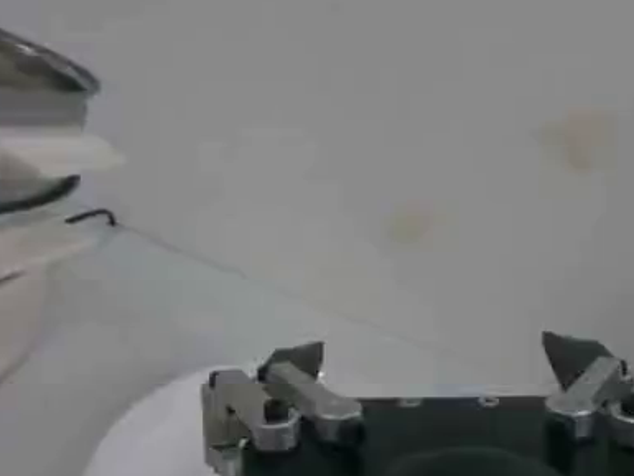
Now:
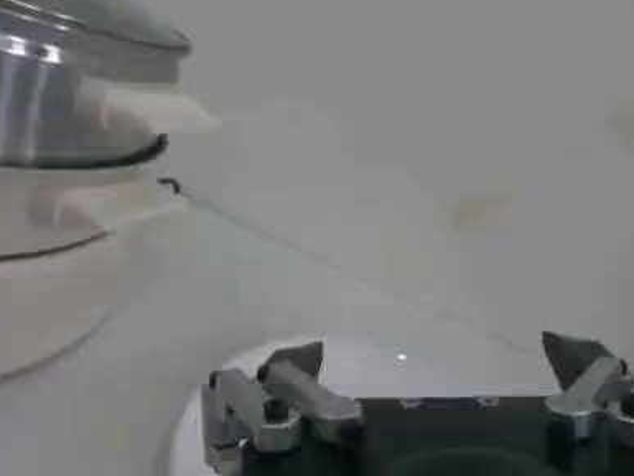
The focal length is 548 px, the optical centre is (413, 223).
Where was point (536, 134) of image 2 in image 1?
[463, 152]
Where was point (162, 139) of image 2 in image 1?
[72, 179]
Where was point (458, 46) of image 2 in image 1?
[384, 70]
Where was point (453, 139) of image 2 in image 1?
[384, 160]
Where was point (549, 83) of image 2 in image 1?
[472, 103]
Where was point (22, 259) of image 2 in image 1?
out of view
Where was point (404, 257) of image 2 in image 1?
[342, 277]
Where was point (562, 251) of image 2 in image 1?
[495, 264]
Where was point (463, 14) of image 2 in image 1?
[387, 39]
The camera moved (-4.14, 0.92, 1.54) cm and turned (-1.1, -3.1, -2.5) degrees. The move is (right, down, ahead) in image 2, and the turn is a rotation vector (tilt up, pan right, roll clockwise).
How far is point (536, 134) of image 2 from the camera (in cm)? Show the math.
In image 1: (463, 152)
Lens distortion: small
Corrected for the turn = (463, 152) rotated by (1.1, 3.1, 2.5) degrees = (497, 144)
Disparity in x = 497 − 536 = -39 px
Pixels from centre = 497 − 413 = 84 px
Depth = (focal length × move right − pixels from centre × move ahead) ÷ disparity = (548 × (-4.14) − 84 × 1.54) ÷ (-39) = (-2268.72 − 129.36) ÷ (-39) = -2398.08 ÷ (-39) = 61.5 cm
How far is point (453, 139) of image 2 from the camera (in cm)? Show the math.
In image 1: (384, 160)
Lens distortion: small
Corrected for the turn = (384, 160) rotated by (1.1, 3.1, 2.5) degrees = (417, 149)
Disparity in x = 417 − 453 = -36 px
Pixels from centre = 417 − 413 = 4 px
Depth = (focal length × move right − pixels from centre × move ahead) ÷ disparity = (548 × (-4.14) − 4 × 1.54) ÷ (-36) = (-2268.72 − 6.16) ÷ (-36) = -2274.88 ÷ (-36) = 63.2 cm
